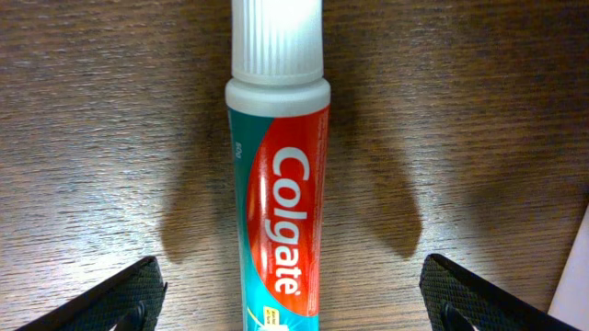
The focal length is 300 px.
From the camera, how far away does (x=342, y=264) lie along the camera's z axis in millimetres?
103

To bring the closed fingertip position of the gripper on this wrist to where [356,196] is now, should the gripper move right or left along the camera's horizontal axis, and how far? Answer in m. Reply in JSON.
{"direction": "right", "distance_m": 0.019}

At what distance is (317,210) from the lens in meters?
0.071

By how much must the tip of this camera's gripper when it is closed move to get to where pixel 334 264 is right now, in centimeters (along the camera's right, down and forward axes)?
(1.4, 0.0, 0.8)

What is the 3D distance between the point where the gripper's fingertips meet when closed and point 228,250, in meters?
0.022

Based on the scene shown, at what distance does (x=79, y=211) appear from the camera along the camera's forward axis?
90 mm

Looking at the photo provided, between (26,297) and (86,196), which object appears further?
(26,297)

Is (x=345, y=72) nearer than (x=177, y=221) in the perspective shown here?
Yes

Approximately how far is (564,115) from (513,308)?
0.174ft

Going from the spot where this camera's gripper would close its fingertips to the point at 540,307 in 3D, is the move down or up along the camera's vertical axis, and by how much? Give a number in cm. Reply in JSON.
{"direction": "down", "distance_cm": 2.2}

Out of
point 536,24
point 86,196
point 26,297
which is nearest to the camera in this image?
point 536,24

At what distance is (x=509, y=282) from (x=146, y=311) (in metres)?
0.124

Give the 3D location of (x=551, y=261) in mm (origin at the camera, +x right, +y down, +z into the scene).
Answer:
(90, 34, 104)

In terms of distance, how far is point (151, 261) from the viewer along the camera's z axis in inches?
3.51

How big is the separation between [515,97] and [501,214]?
0.039 meters

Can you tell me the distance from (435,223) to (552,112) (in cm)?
4.3

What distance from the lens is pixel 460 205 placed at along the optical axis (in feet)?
0.301

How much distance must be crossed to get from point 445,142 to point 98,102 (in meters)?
0.092

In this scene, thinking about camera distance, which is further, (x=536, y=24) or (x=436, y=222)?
(x=436, y=222)

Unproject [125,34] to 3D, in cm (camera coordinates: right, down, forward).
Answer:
(-3.9, -3.0, 6.7)

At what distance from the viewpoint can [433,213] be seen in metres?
0.093

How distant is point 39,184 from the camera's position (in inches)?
3.37

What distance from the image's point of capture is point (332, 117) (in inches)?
3.05

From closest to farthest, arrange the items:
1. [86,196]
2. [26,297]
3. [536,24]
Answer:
[536,24] < [86,196] < [26,297]

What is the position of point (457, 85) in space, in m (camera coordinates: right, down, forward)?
(0.040, -0.020, 0.074)

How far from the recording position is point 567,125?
0.261 ft
